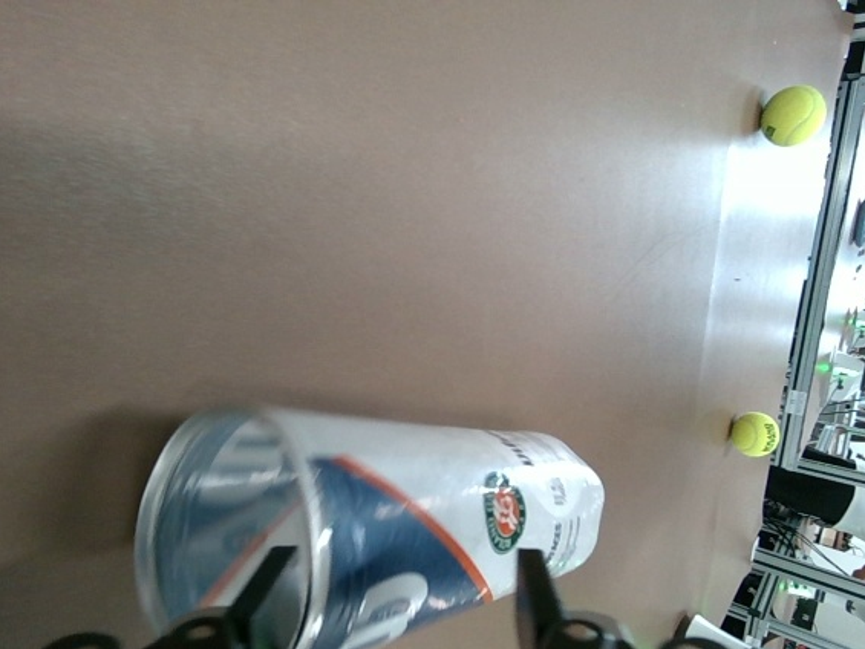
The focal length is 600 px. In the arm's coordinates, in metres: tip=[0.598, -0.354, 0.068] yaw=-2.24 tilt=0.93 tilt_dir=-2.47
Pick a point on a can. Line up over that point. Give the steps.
Can: at (406, 519)
Spot straight below the gripper: (397, 593)
Error right in the picture ≈ 0.009 m
Error up in the picture ≈ 0.018 m
Picture right, in the arm's axes = (cos(yaw), sin(yaw)) = (cos(-2.24), sin(-2.24)) = (-0.620, -0.784)
Picture up, in the arm's axes = (-sin(yaw), cos(yaw)) = (0.784, -0.620)
Move = error right · picture right + error up · picture up = 0.009 · (-0.620, -0.784) + 0.018 · (0.784, -0.620) = (0.009, -0.018) m
Target = tip + move = (0.598, -0.354) + (0.009, -0.018) = (0.607, -0.372) m
Distance to move = √(0.009² + (-0.018)²) = 0.02012 m
Lined up before the move (within 0.02 m)? 0.02012 ≥ 0.02, so no
